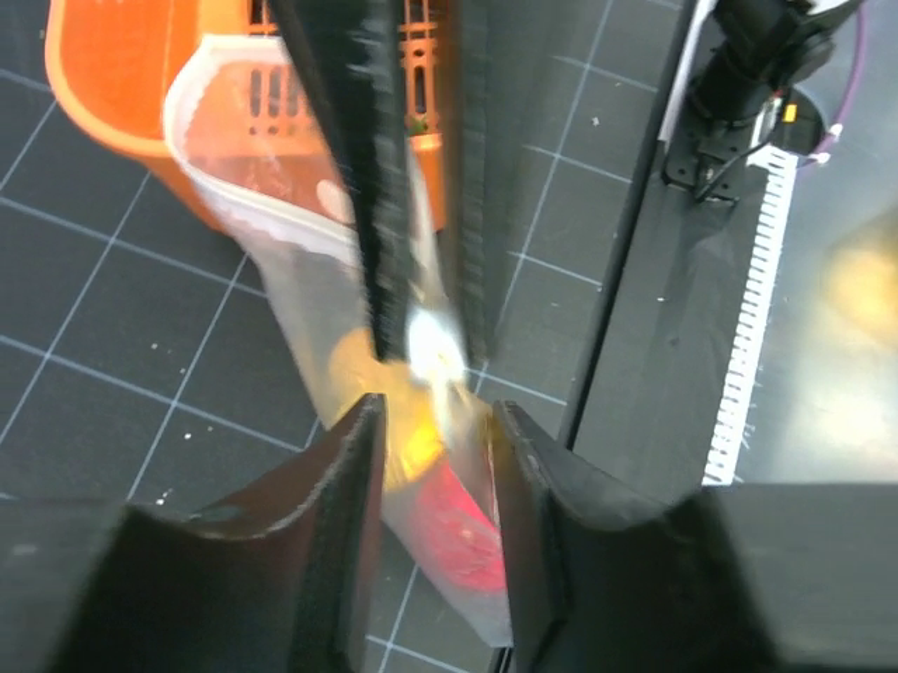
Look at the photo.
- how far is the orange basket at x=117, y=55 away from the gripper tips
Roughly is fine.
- around 360 mm
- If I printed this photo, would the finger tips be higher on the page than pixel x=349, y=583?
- yes
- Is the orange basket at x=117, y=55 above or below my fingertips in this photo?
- above
